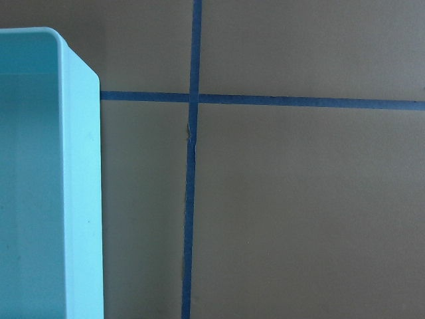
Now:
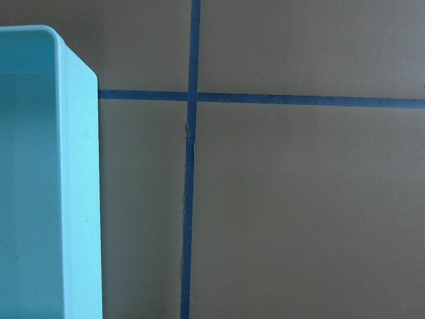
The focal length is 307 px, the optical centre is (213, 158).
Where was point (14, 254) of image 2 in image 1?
[16, 255]
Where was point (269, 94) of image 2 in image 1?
[270, 96]
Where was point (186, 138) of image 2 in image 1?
[187, 139]
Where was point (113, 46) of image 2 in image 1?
[115, 48]
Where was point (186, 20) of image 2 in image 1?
[187, 22]
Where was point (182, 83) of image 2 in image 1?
[184, 84]
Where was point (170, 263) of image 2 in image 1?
[171, 264]
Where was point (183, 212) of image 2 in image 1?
[184, 213]
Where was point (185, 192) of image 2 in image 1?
[186, 193]
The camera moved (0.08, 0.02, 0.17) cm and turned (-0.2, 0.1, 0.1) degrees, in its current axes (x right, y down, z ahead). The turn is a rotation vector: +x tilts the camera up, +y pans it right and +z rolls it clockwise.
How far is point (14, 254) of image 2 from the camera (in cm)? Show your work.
Match in image 1: (16, 255)
Lens distortion: small
With the camera's turn undone = (16, 255) rotated by (0.2, -0.1, -0.1) degrees = (16, 254)
Shift in x = 16 - 14 = 2 px, too small to triangulate
Estimated depth ~ 34.7 cm
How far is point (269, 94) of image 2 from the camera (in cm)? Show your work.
Match in image 1: (270, 96)
Lens distortion: small
With the camera's turn undone = (270, 96) rotated by (0.2, -0.1, -0.1) degrees = (269, 95)
Shift in y = 95 - 94 = 1 px, too small to triangulate
Estimated depth ~ 34.3 cm
